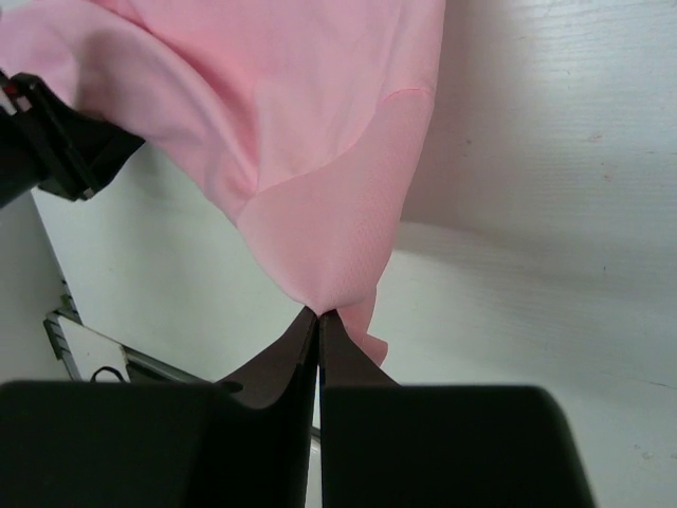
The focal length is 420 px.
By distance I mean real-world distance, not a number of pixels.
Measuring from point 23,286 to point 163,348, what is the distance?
0.361 metres

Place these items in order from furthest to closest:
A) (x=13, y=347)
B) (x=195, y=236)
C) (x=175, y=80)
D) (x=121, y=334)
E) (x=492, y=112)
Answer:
1. (x=13, y=347)
2. (x=121, y=334)
3. (x=195, y=236)
4. (x=175, y=80)
5. (x=492, y=112)

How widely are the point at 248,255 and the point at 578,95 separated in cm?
29.0

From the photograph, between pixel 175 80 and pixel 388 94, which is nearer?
pixel 388 94

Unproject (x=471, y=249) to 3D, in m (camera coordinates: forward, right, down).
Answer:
(0.270, 0.086, -0.007)

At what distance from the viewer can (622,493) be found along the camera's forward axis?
0.282m

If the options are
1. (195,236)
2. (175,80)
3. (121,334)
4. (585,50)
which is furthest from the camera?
(121,334)

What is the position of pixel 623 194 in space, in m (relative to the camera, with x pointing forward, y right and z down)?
(0.213, 0.148, -0.034)

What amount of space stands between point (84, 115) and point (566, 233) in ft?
1.229

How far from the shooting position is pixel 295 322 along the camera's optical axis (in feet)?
0.385

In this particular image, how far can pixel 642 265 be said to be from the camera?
0.725 ft

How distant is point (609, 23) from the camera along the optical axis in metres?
0.190

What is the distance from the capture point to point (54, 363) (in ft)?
2.613

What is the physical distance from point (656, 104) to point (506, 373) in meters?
0.186

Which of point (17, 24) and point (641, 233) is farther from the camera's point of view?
point (17, 24)

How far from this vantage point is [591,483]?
11.48 inches

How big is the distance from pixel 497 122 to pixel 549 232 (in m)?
0.070

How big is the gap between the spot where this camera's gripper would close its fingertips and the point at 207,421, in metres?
0.117

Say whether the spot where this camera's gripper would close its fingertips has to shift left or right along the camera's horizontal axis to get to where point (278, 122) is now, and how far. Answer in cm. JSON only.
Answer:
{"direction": "left", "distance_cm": 3.6}

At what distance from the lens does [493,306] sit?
0.278m

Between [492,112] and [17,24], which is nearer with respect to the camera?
[492,112]

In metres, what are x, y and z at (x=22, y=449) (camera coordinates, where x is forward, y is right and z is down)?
(0.030, -0.023, 0.014)

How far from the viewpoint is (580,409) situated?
274mm

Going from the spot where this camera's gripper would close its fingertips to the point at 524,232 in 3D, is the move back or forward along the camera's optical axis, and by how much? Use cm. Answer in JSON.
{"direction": "forward", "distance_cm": 9.8}

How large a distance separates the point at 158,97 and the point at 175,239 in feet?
0.546

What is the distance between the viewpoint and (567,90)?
0.208 metres

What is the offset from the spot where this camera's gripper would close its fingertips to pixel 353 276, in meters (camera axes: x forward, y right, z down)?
(-0.001, 0.012, -0.011)
